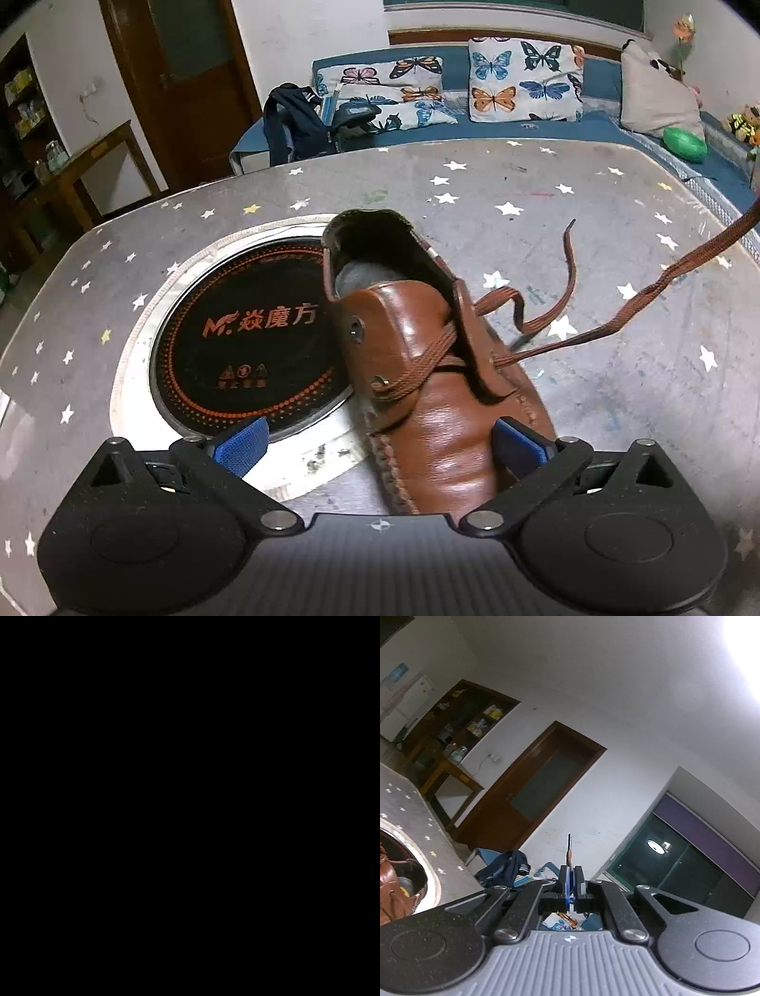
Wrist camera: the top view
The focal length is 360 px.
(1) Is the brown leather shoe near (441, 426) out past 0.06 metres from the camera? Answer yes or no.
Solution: Yes.
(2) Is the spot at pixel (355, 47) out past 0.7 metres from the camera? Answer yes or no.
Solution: Yes.
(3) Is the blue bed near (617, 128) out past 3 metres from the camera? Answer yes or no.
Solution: No.
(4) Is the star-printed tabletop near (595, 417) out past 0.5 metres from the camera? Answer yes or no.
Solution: No.
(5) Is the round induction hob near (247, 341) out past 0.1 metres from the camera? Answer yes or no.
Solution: Yes.
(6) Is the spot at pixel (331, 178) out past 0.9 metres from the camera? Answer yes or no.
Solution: No.
